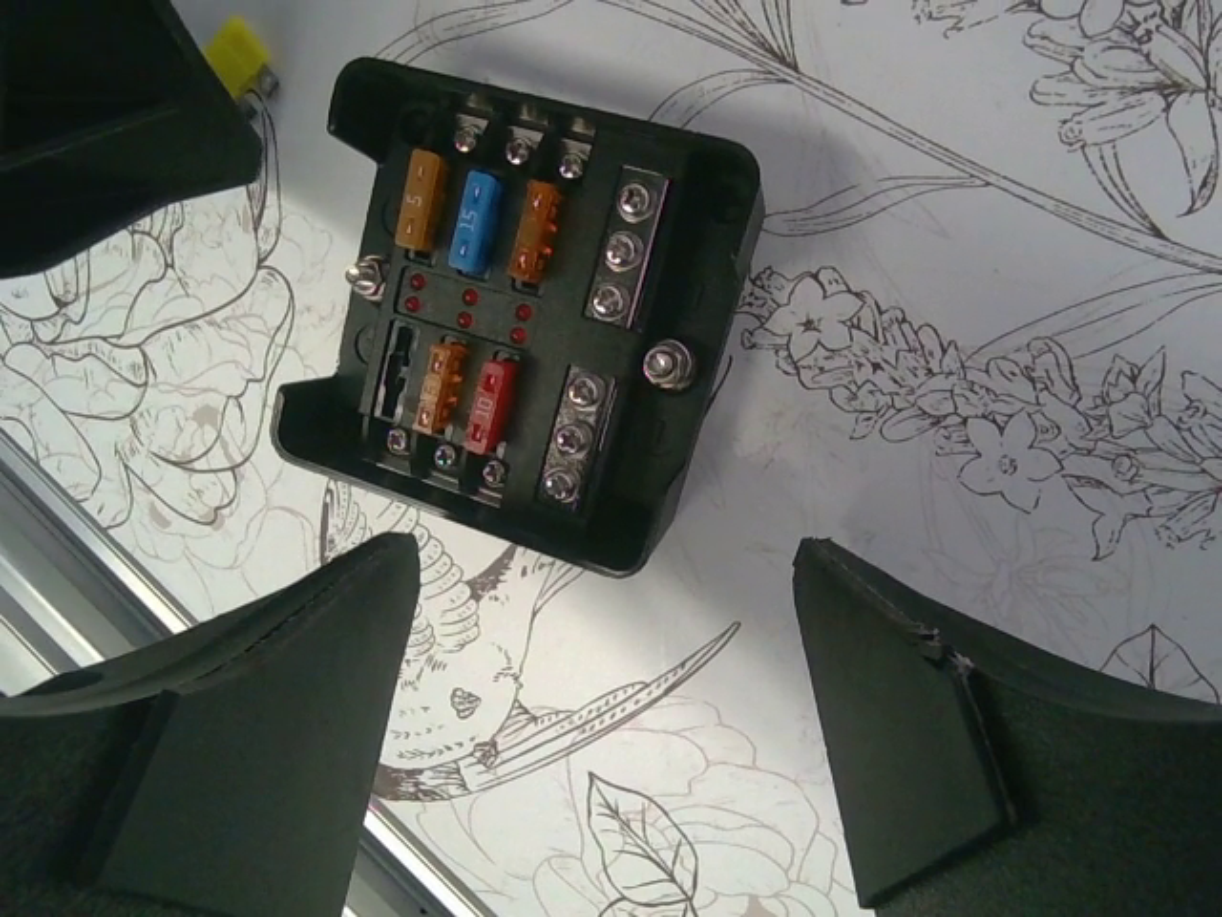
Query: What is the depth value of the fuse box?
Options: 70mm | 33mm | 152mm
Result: 152mm
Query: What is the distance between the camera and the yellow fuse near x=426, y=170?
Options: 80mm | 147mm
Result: 147mm
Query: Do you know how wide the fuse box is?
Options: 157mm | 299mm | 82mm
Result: 82mm
